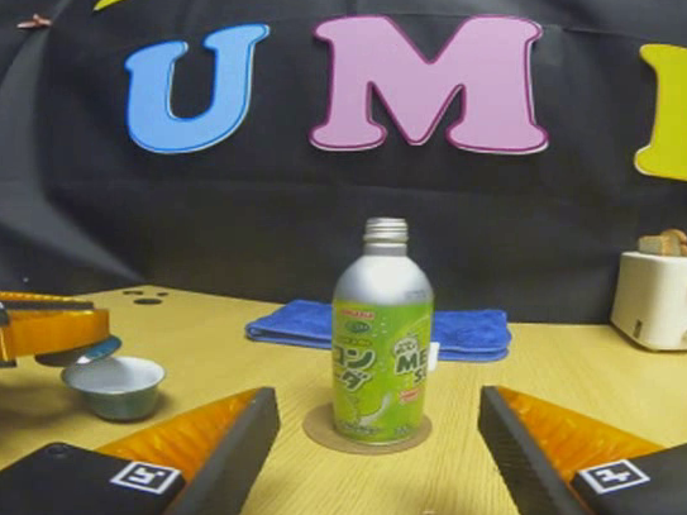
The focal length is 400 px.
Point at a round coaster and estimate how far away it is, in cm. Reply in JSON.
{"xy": [318, 421], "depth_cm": 28.1}
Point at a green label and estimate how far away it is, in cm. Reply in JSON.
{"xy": [380, 333], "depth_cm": 23.9}
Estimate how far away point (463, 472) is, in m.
0.216
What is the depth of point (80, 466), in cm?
6.6
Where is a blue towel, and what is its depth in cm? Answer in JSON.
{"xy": [470, 329], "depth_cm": 49.7}
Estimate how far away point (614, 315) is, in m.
0.556
